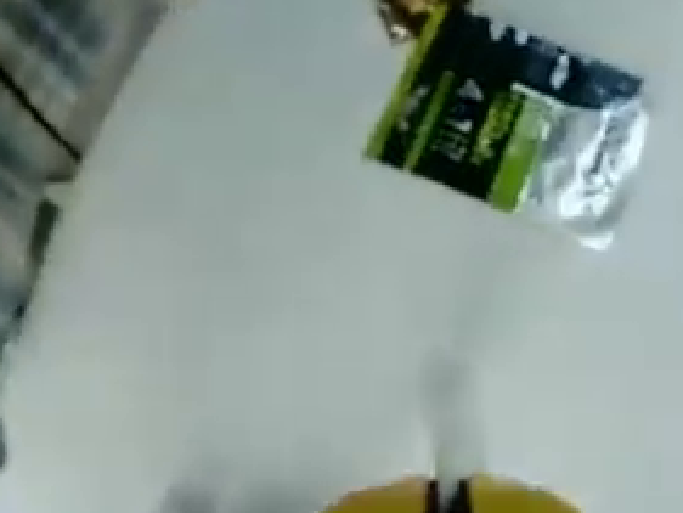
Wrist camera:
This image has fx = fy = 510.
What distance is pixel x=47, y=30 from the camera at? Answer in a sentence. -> Relative to the camera, pixel x=47, y=30 sits at a depth of 29.8 cm.
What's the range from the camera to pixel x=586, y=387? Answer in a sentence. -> The depth of pixel x=586, y=387 is 26.3 cm.
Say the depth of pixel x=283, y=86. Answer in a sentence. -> The z-distance from the camera to pixel x=283, y=86 is 32.4 cm.
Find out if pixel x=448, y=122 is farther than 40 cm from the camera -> No
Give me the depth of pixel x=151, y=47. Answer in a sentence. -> The camera depth at pixel x=151, y=47 is 35.5 cm.
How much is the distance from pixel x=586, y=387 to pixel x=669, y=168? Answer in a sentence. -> The segment joining pixel x=586, y=387 and pixel x=669, y=168 has a length of 14.6 cm.
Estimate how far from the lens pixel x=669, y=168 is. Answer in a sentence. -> The camera sees pixel x=669, y=168 at a depth of 26.3 cm.
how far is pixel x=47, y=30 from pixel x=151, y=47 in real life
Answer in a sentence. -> A straight line from pixel x=151, y=47 to pixel x=47, y=30 would be 8.9 cm long.
